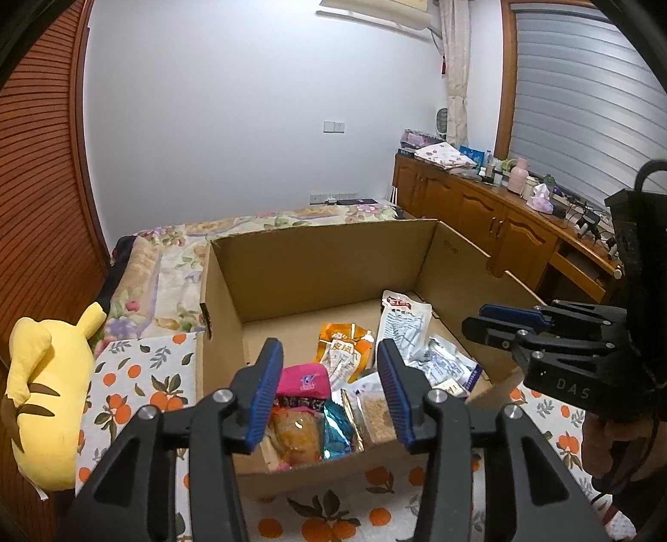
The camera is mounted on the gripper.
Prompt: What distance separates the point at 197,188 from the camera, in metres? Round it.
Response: 1.72 m

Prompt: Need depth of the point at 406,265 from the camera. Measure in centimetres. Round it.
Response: 38 cm

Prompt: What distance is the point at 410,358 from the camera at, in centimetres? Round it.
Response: 28 cm

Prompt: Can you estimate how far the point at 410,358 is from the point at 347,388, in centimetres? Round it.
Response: 8 cm

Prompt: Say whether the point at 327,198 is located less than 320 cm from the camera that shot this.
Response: yes

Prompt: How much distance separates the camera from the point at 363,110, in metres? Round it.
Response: 1.83 m

